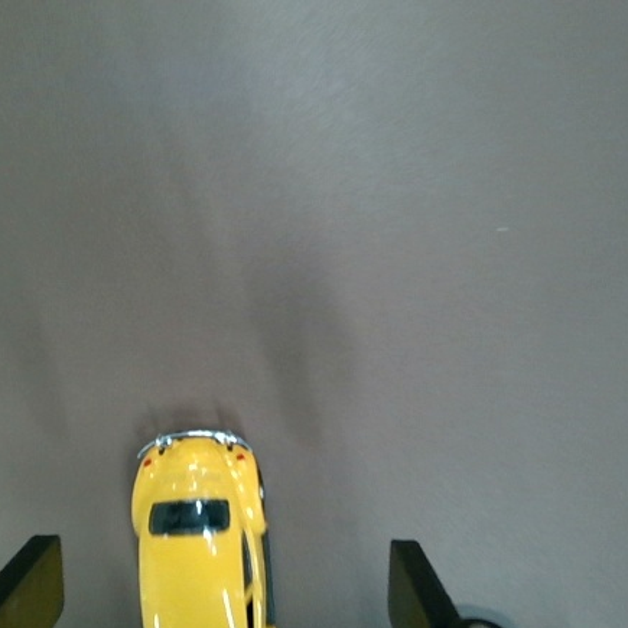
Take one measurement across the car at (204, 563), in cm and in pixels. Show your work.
Physical size ≈ 4.3 cm
Opposite edges: (139, 570), (267, 558)
Apparent size = √((267 − 139)² + (570 − 558)²) = 129 px
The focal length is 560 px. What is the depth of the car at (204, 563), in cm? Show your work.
Depth = focal length × physical size / apparent size = 560 × 4.3 / 129 = 18.7 cm
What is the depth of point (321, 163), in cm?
19.7
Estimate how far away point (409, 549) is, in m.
0.138
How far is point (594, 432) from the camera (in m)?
0.202
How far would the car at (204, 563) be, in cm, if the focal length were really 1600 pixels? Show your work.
Depth = focal length × physical size / apparent size = 1600 × 4.3 / 129 = 53.3 cm
